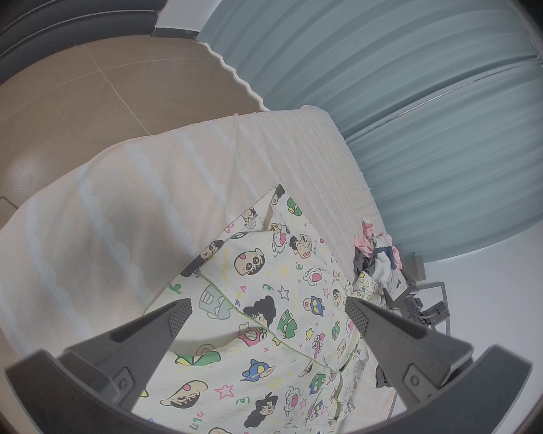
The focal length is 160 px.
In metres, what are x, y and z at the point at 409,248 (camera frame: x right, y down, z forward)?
(1.554, 0.343, 1.492)

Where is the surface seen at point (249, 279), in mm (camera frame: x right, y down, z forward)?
(-30, 86, 217)

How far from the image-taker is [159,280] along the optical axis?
0.14 m

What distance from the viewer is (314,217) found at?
1.339 ft

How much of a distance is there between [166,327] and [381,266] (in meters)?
0.63

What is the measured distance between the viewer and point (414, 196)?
1150 mm

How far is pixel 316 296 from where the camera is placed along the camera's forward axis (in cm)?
31.2

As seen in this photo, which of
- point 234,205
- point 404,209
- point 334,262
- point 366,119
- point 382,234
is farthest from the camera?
point 404,209

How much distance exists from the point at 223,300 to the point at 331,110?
1.40 metres

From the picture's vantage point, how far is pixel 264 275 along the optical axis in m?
0.24

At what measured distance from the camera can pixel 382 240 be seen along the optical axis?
623 mm

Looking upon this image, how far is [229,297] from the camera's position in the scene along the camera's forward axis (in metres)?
0.18

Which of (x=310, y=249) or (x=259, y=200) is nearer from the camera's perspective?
(x=259, y=200)

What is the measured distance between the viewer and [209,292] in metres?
0.17

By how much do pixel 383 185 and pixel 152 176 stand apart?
1567 millimetres

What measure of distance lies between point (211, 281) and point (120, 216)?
125 millimetres

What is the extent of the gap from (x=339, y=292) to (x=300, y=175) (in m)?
0.32

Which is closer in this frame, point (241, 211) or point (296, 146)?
point (241, 211)

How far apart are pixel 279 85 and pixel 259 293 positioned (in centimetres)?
150.4

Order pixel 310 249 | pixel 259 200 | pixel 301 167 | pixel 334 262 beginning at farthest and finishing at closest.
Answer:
pixel 301 167 → pixel 334 262 → pixel 310 249 → pixel 259 200

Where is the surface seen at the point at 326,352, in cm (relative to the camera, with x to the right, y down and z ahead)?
(11.9, 28.9, 27.7)

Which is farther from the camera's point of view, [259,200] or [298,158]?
[298,158]

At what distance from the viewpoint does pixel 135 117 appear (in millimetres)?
534
